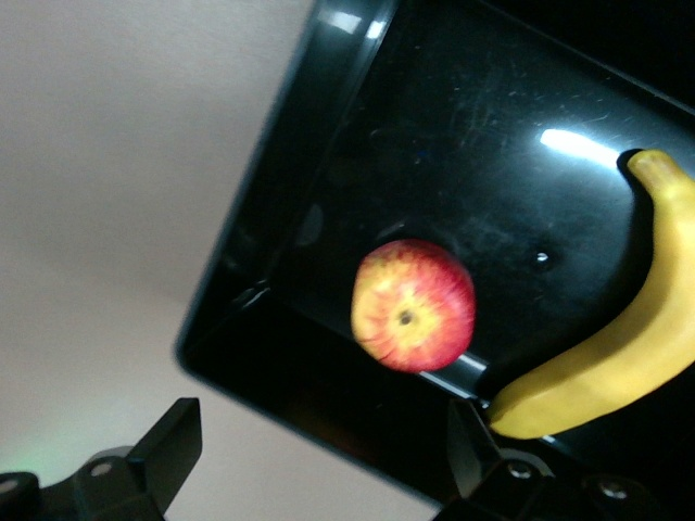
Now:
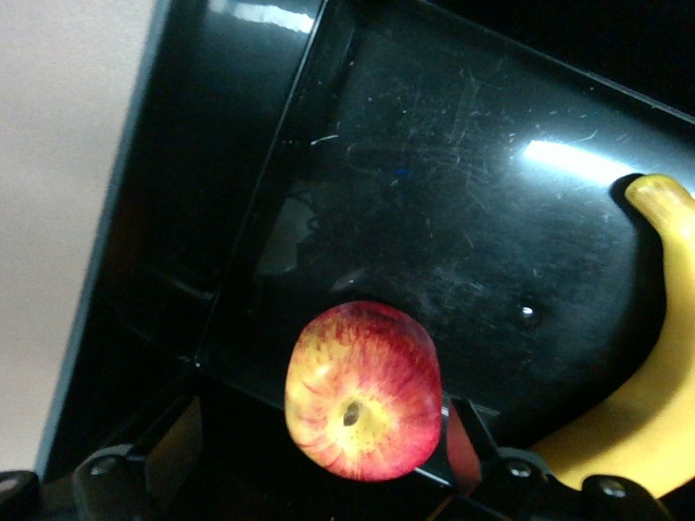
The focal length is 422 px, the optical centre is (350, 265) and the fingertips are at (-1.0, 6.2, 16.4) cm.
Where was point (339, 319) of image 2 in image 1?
[398, 247]
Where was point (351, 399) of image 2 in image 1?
[406, 305]
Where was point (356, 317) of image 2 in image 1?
[411, 246]
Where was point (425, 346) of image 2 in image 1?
[463, 271]
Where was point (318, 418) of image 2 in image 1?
[381, 317]
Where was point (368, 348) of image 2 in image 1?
[423, 266]
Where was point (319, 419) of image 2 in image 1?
[382, 318]
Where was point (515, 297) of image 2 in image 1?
[532, 245]
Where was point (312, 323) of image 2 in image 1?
[371, 254]
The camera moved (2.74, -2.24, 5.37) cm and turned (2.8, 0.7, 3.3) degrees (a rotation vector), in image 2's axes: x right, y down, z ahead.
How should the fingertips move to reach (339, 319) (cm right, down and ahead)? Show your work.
Same point in image 1: (398, 247)
Lens distortion: small
Corrected for the turn = (398, 247) rotated by (-2.8, -0.7, -3.3) degrees = (392, 265)
Parallax in y = 265 - 319 = -54 px
Pixels from centre = 265 - 265 = 0 px
Depth = (focal length * move down - pixels from centre * move ahead) / parallax = (422 * (-2.24) - 0 * 5.37) / (-54) = (-945.28 - 0) / (-54) = -945.28 / (-54) = 17.5 cm
Right of the camera = (x - centre x) * depth / focal length = (339 - 350) * 17.5 / 422 = -0.5 cm
Down from the camera = (y - centre y) * depth / focal length = (319 - 265) * 17.5 / 422 = 2.2 cm
From the fingertips = (right, down, depth) - fingertips = (-0.5, 2.2, 17.5) - (-1.0, 6.2, 16.4) = (0.5, -4.0, 1.1) cm
Is that point where the fingertips would close? no
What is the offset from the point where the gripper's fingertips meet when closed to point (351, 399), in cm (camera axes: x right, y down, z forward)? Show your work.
Same point in image 1: (406, 305)
Lens distortion: small
Corrected for the turn = (406, 305) rotated by (-2.8, -0.7, -3.3) degrees = (404, 323)
Parallax in y = 323 - 399 = -76 px
Pixels from centre = 323 - 265 = 58 px
Depth = (focal length * move down - pixels from centre * move ahead) / parallax = (422 * (-2.24) - 58 * 5.37) / (-76) = (-945.28 - 311.46) / (-76) = -1256.74 / (-76) = 16.5 cm
Right of the camera = (x - centre x) * depth / focal length = (351 - 350) * 16.5 / 422 = 0.0 cm
Down from the camera = (y - centre y) * depth / focal length = (399 - 265) * 16.5 / 422 = 5.2 cm
From the fingertips = (right, down, depth) - fingertips = (0.0, 5.2, 16.5) - (-1.0, 6.2, 16.4) = (1.0, -1.0, 0.1) cm
Is that point where the fingertips would close? yes
